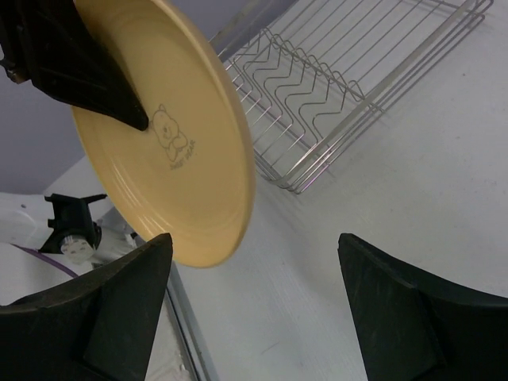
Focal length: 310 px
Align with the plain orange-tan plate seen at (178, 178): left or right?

left

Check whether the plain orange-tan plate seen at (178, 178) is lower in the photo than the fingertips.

no

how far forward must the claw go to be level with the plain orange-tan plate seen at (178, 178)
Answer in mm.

91

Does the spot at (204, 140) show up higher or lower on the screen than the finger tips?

higher

